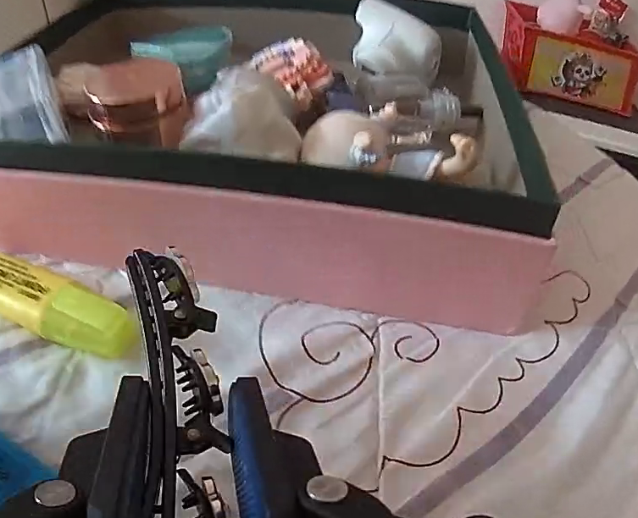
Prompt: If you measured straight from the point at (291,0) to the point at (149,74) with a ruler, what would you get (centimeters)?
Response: 16.5 cm

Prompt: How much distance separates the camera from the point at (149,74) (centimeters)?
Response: 21.6 cm

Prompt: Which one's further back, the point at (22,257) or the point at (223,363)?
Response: the point at (22,257)

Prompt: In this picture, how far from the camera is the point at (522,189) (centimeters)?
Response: 19.1 cm

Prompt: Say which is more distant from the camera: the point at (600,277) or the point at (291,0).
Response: the point at (291,0)

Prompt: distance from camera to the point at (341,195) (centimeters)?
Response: 16.4 cm

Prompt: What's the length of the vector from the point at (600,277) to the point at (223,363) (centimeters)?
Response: 16.9 cm

